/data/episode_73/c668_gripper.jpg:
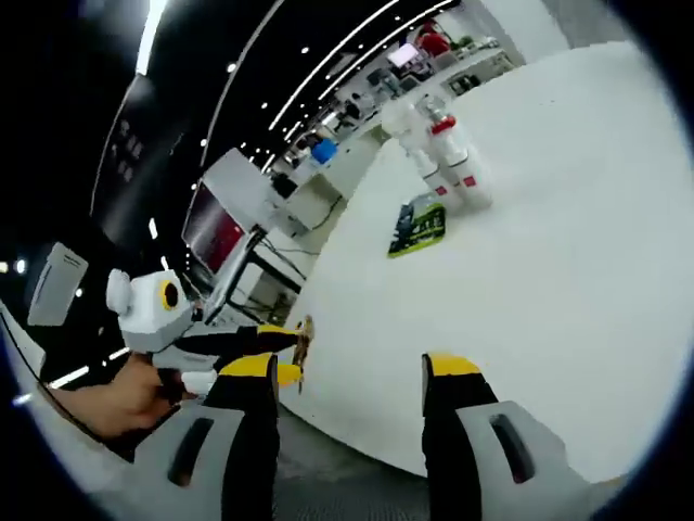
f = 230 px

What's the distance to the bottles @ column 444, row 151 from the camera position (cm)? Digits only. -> 24.8
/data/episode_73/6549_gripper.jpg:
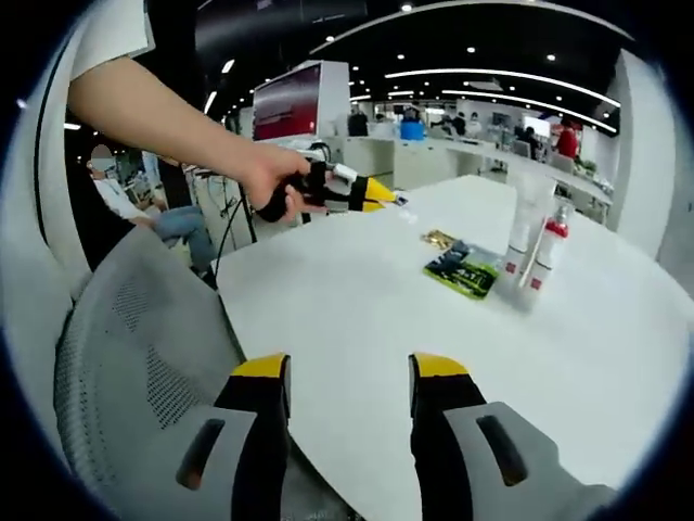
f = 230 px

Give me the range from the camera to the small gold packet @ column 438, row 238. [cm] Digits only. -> 45.3
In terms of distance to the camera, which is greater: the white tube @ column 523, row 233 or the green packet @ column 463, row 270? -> green packet
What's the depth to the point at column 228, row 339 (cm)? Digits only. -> 27.1
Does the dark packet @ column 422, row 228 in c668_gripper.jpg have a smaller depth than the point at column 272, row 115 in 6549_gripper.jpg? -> Yes
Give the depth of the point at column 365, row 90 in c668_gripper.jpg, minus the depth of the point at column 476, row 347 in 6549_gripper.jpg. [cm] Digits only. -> 447.4
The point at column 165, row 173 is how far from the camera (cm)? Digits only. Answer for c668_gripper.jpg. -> 269.8
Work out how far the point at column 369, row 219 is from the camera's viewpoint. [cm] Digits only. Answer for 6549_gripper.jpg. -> 54.3
